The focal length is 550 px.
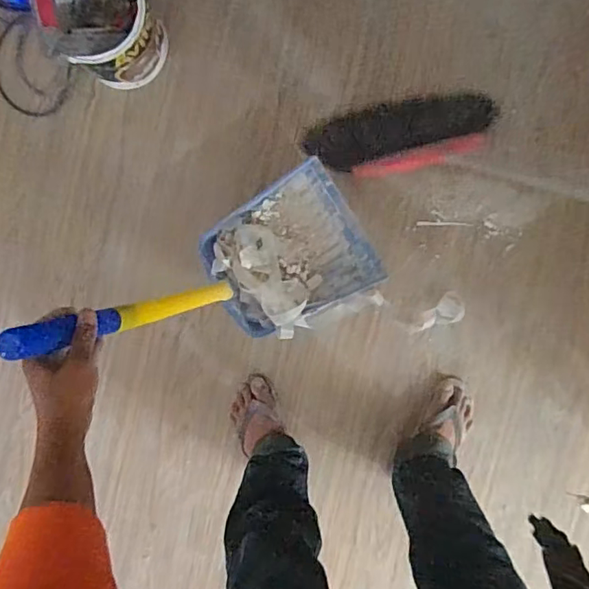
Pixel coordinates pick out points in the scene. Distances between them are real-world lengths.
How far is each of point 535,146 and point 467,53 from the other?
0.222 meters

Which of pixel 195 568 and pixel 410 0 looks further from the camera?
pixel 195 568

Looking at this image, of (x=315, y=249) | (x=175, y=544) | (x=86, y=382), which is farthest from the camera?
(x=175, y=544)

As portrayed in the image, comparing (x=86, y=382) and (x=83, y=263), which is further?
(x=83, y=263)

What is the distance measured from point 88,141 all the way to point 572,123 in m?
0.949

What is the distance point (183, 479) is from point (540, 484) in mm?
726

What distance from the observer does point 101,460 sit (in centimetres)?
113.0

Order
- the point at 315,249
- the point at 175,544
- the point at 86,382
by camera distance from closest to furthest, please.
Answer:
the point at 86,382 → the point at 315,249 → the point at 175,544

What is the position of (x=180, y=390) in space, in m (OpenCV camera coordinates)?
(-0.232, 0.194, 1.125)

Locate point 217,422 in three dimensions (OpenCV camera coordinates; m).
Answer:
(-0.160, 0.262, 1.138)

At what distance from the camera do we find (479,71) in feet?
3.443

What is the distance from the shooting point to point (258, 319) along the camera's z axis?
0.998 m

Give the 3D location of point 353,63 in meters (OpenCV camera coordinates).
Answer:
(0.117, -0.457, 1.074)

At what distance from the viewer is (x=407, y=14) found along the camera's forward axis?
3.432 feet

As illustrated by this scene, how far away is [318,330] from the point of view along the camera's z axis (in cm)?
111.7

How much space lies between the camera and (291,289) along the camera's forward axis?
1.002 m

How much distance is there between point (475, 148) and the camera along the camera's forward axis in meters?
1.064

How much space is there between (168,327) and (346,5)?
72.2 centimetres

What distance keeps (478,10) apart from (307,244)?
0.549m

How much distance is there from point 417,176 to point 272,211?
29.6 centimetres

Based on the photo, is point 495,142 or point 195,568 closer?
point 495,142

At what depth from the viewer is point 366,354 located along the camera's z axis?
3.681 ft

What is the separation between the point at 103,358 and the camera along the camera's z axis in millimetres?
1108
